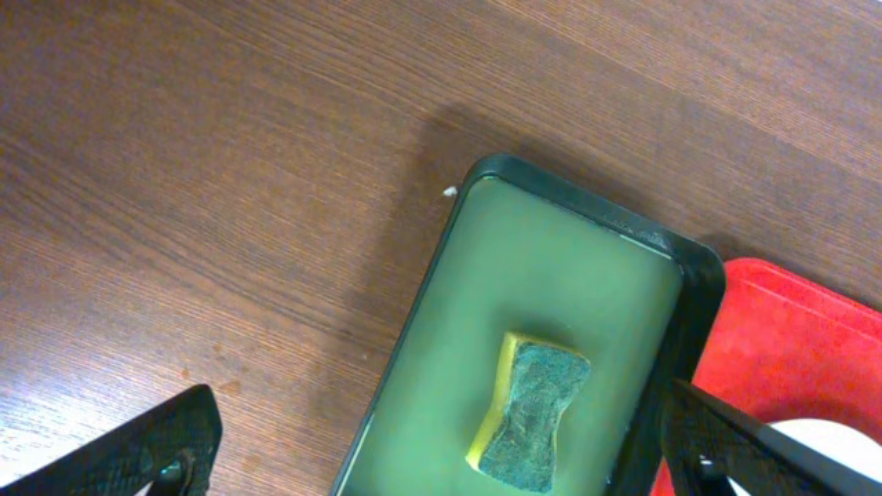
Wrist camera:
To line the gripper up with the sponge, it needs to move 6.5 centimetres to the right.
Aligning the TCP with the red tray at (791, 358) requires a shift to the right.
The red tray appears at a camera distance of 33.7 centimetres.
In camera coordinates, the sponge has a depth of 29.1 centimetres.
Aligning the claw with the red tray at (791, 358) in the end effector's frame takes 26.5 centimetres to the right and 15.2 centimetres down.
